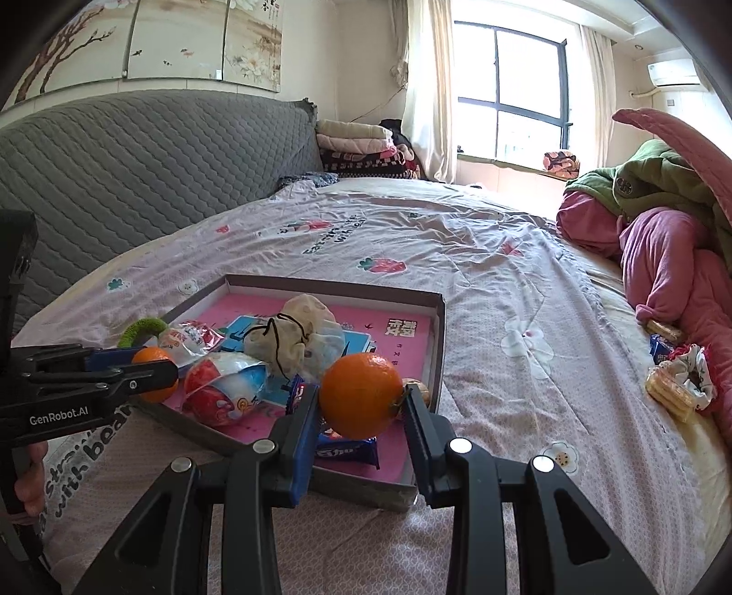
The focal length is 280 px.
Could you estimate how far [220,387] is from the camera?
16.0 cm

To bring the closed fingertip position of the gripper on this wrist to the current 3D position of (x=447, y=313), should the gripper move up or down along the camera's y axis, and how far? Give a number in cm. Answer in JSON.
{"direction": "up", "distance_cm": 4.5}

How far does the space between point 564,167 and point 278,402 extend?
3.056 m

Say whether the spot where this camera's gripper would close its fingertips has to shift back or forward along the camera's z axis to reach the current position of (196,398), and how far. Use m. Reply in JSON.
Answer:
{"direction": "forward", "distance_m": 0.023}

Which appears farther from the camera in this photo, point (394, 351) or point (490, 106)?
point (490, 106)

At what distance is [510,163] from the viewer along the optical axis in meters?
2.145

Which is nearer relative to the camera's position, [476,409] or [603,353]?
[476,409]

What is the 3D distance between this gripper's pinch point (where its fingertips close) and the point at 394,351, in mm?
136

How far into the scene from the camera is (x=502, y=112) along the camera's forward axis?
229.9 centimetres

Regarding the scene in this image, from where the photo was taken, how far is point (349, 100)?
6.963ft

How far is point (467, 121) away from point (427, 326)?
3.372 m

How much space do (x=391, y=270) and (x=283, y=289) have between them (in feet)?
0.567

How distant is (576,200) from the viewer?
61.8 cm

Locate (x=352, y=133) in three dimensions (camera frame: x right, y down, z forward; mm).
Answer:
(-74, -1253, 1583)

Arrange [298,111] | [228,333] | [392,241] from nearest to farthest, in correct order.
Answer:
[228,333] < [392,241] < [298,111]

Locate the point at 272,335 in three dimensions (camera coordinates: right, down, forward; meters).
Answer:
(-0.071, 0.012, 0.212)

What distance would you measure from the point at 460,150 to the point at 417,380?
2.911m

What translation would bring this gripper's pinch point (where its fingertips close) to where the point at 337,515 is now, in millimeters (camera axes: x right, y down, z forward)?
(-16, 76, 5)

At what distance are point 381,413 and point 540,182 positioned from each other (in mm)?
2982

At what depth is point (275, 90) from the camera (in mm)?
1329

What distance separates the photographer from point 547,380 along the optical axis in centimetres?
22.3

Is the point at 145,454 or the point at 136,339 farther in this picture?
the point at 136,339

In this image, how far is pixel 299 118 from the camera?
1377 mm

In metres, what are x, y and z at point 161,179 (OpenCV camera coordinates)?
(-0.659, -0.459, 0.652)

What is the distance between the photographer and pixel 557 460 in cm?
15.3

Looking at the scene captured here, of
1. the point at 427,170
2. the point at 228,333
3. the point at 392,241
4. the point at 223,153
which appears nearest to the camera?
the point at 228,333

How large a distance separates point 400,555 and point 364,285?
0.892ft
